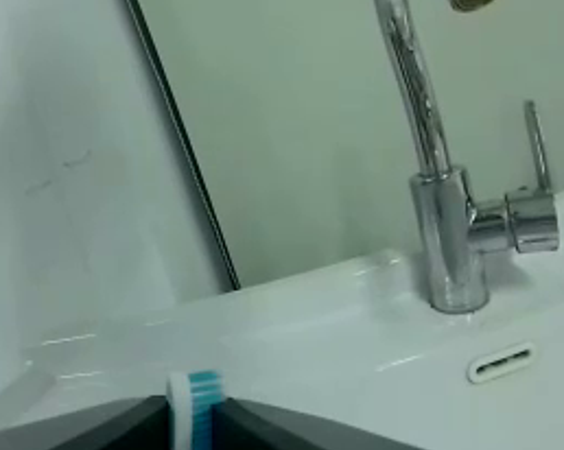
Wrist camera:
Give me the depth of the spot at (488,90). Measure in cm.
46.3
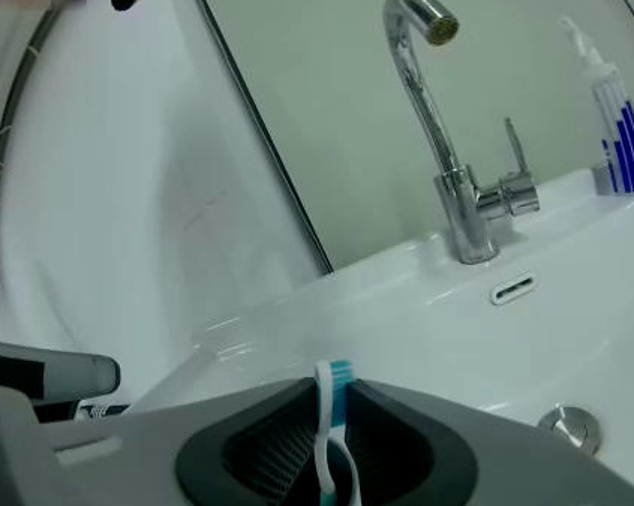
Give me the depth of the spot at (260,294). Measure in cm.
38.5
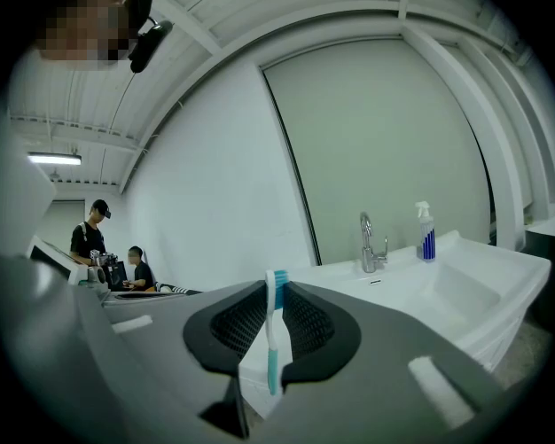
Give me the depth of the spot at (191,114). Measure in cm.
107.4
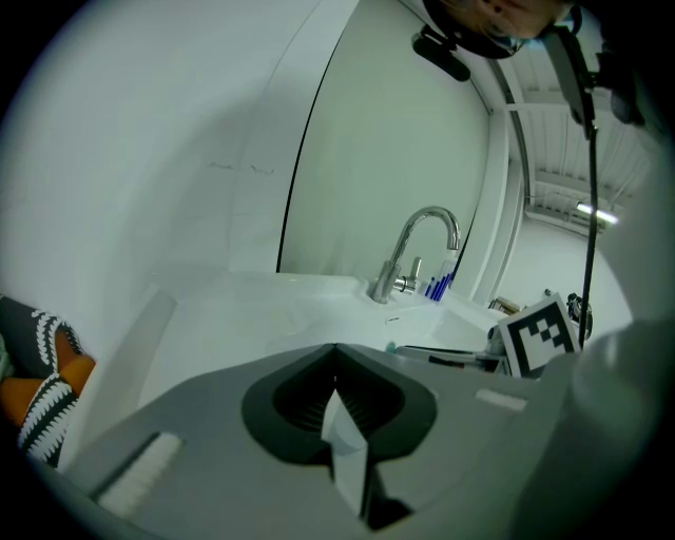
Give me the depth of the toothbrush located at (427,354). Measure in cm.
14.7
